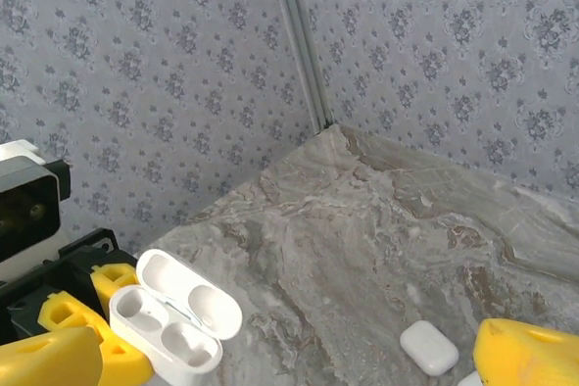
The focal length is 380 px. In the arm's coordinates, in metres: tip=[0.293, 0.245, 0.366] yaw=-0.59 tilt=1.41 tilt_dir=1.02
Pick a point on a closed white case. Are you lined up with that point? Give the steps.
Closed white case: at (429, 347)
Spot straight below the gripper: below the image
Offset right in the image ~ 0.077 m
Offset up in the image ~ 0.187 m
Image right, in the arm's axes = (cos(yaw), sin(yaw)) = (cos(-0.59), sin(-0.59)) = (0.831, -0.556)
Image up, in the arm's axes = (-sin(yaw), cos(yaw)) = (0.556, 0.831)
Move = offset right * image right + offset up * image up = 0.077 * (0.831, -0.556) + 0.187 * (0.556, 0.831) = (0.168, 0.113) m
Target = tip + move = (0.293, 0.245) + (0.168, 0.113) = (0.461, 0.358) m
Length of the move = sqrt(0.168**2 + 0.113**2) = 0.202 m
Lined up (within 0.02 m)? 0.202 >= 0.02, so no
